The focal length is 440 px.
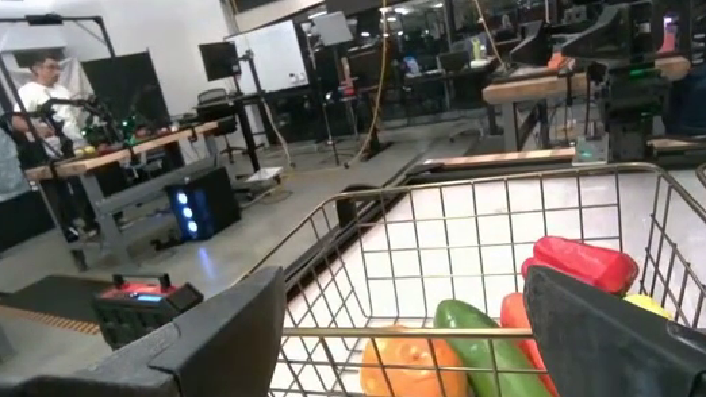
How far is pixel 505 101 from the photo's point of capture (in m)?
1.919

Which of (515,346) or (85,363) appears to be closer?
(515,346)

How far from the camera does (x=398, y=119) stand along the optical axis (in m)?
4.835

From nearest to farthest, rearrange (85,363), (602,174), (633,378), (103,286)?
(633,378) < (602,174) < (85,363) < (103,286)

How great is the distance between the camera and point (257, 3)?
206.84 inches

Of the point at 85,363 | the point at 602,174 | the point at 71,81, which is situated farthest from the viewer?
the point at 71,81

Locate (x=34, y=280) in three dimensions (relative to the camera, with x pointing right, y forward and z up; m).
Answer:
(-2.377, 3.284, -0.613)

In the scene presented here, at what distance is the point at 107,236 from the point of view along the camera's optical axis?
307.6cm

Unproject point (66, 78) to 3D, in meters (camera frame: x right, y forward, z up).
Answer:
(-2.280, 3.554, 0.953)

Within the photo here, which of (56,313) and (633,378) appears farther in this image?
(56,313)

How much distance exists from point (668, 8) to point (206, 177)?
3.252 metres

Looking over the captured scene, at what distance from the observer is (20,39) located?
3.412 m

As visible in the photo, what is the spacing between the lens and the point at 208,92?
410.5 cm

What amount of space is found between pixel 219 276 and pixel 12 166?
2.547 meters

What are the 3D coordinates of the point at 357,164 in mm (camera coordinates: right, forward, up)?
(52, 4420, 342)

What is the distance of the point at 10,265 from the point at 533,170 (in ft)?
14.607

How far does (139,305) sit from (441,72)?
3033 millimetres

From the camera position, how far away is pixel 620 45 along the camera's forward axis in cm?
52.7

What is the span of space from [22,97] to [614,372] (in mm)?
4029

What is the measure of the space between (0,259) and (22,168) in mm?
1222

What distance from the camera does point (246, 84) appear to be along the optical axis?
4.245 metres

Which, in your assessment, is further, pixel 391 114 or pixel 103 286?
pixel 391 114

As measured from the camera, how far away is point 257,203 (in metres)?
4.027
